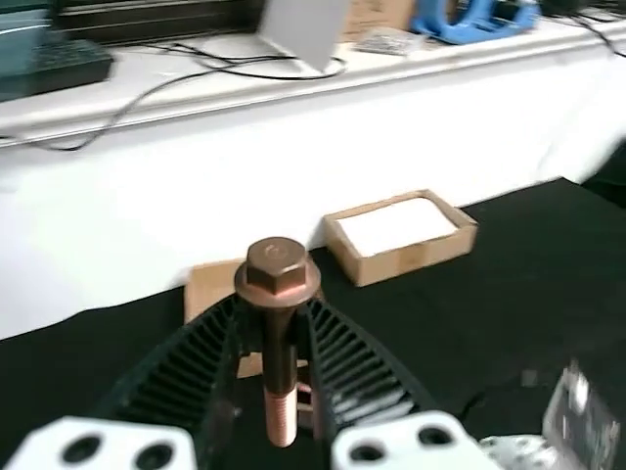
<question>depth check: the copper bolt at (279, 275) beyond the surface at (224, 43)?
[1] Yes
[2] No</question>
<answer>2</answer>
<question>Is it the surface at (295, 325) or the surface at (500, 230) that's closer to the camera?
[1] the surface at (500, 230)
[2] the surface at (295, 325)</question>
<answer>2</answer>
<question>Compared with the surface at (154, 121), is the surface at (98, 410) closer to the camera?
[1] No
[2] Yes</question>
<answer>2</answer>
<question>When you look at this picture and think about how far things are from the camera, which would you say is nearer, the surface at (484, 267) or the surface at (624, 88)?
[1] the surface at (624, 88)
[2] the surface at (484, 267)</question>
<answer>2</answer>
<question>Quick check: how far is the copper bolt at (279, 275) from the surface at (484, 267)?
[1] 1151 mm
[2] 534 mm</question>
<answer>2</answer>
